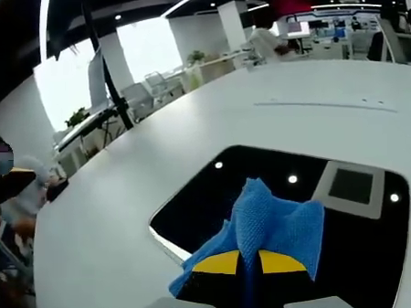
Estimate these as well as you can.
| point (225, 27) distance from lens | 202.3 inches |
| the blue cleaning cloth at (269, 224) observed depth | 4.5 inches |
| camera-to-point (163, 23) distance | 173.9 inches |
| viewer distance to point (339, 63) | 23.0 inches |
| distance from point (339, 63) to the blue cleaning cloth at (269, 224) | 31.6 inches |
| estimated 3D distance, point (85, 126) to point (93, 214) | 18.0 inches |
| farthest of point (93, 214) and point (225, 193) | Point (93, 214) |
